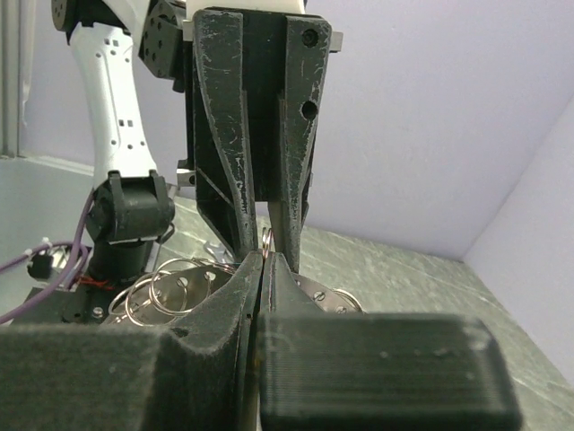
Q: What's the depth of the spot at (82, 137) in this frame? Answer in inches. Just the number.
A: 28.2
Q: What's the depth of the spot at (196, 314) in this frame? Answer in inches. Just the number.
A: 3.4
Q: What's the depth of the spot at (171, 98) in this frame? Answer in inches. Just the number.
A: 27.6
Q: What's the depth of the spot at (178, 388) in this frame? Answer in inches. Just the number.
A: 1.6
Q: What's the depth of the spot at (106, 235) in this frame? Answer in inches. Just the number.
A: 17.3
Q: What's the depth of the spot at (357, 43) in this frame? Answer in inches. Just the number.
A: 26.6
